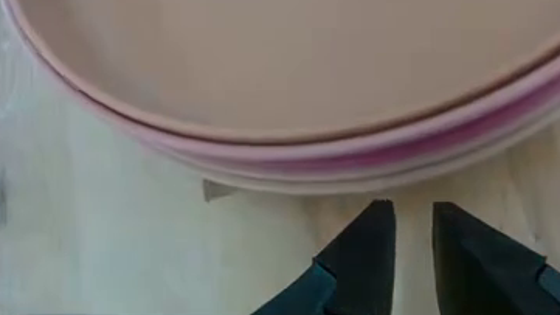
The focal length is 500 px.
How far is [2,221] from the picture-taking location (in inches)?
7.03

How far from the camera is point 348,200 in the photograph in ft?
0.464

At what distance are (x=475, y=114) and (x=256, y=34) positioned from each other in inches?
2.98

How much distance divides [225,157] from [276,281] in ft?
0.157

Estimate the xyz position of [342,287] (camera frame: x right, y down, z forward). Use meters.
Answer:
(0.008, 0.017, 0.067)

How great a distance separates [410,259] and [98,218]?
0.097m

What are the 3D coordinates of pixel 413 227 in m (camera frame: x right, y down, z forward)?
(0.036, 0.019, 0.132)

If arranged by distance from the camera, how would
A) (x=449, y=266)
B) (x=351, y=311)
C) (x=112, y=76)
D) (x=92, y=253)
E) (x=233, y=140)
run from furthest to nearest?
(x=92, y=253)
(x=112, y=76)
(x=233, y=140)
(x=449, y=266)
(x=351, y=311)

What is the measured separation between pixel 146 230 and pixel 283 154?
2.84 inches

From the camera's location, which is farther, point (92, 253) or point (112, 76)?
point (92, 253)

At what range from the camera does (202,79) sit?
0.470 feet

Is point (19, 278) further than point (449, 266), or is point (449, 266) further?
point (19, 278)

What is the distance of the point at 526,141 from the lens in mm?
130

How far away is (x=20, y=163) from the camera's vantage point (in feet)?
0.606

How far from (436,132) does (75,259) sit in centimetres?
11.9

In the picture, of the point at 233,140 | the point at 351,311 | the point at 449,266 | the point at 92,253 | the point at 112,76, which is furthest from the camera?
the point at 92,253

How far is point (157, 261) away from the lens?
0.507 ft

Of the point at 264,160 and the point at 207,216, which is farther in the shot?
the point at 207,216

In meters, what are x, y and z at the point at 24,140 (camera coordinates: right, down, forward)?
(-0.086, -0.006, 0.188)

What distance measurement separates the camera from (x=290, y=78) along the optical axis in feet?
0.452

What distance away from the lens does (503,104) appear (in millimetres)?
93

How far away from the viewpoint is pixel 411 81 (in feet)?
0.408
